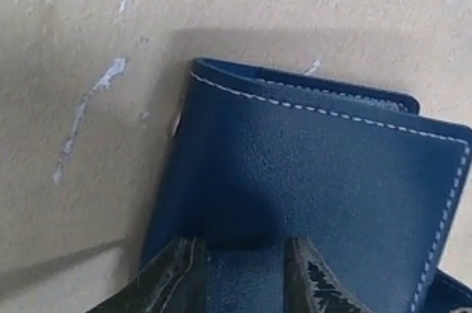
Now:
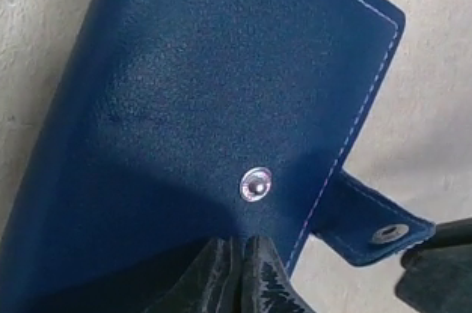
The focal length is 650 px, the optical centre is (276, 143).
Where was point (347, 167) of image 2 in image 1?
[437, 267]
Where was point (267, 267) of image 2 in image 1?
on the gripper
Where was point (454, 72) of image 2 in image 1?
out of view
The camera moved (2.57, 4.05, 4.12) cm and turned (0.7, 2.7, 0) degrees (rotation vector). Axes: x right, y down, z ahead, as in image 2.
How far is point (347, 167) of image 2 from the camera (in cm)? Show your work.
Match in image 1: (437, 267)
Lens distortion: small
With the camera's turn undone = (437, 267) rotated by (-0.7, -2.7, 0) degrees = (405, 274)
Disparity in y = 274 − 167 = 107 px
Pixels from centre = 274 − 143 = 131 px
Depth = (focal length × move down − pixels from centre × move ahead) ÷ disparity = (650 × 4.05 − 131 × 4.12) ÷ 107 = (2632.5 − 539.72) ÷ 107 = 2092.78 ÷ 107 = 19.6 cm
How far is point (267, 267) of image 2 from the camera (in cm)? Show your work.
Match in image 1: it moves with the camera, so can't triangulate
Estimated depth ≈ 12.0 cm
